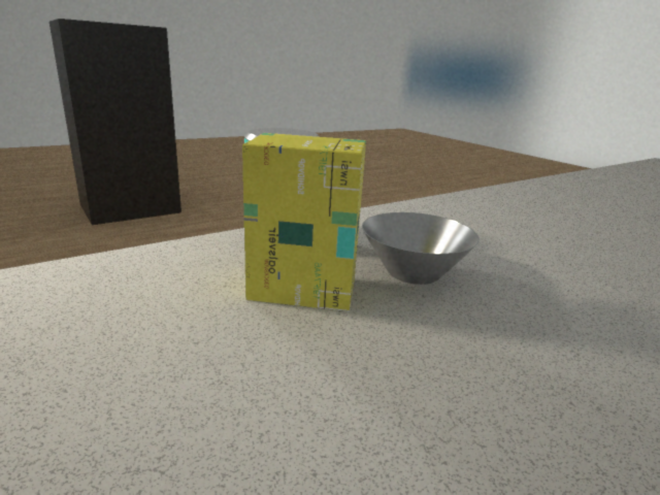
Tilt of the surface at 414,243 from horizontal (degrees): 56
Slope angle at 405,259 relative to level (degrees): 57
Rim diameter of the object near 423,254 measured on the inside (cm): 10.1
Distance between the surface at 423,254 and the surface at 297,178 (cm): 11.8
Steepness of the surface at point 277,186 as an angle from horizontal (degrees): 90
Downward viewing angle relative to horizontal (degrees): 23
